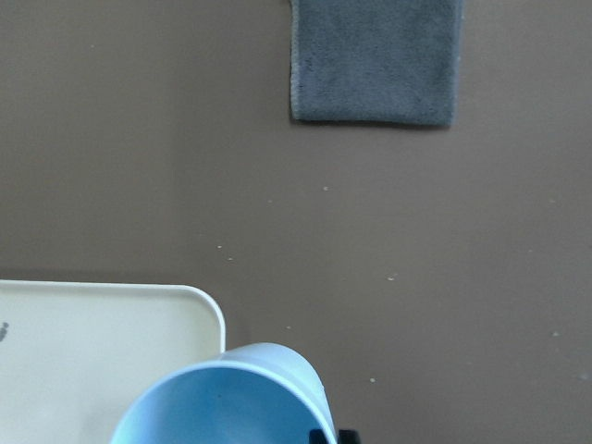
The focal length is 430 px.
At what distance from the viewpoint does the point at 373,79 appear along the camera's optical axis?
0.321m

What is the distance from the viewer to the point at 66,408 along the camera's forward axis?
34.6 centimetres

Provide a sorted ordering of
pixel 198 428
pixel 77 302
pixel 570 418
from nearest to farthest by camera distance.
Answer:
1. pixel 198 428
2. pixel 570 418
3. pixel 77 302

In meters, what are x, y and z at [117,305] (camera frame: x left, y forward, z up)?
(0.145, 0.345, -0.069)

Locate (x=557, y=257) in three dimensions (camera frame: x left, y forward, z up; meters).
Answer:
(-0.188, 0.309, -0.027)

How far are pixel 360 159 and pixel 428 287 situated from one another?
4.30 inches

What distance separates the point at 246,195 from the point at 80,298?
0.528ft

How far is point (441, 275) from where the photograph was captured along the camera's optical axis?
318mm

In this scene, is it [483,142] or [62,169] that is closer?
[483,142]

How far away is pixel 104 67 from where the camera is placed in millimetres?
360

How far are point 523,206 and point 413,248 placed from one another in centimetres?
8.4

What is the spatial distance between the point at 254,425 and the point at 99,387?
7.09 inches

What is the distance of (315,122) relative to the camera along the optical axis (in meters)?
0.335

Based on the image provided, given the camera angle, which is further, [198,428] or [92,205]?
[92,205]

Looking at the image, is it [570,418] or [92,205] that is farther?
[92,205]

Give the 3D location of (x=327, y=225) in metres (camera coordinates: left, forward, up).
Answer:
(-0.024, 0.330, -0.004)

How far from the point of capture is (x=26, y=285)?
0.355m

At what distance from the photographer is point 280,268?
0.333 meters

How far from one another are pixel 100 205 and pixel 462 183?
289 millimetres

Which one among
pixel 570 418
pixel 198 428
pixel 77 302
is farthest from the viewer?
pixel 77 302

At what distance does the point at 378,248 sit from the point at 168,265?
0.167m

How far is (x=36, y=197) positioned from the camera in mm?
361

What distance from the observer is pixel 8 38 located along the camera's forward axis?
37.2 cm
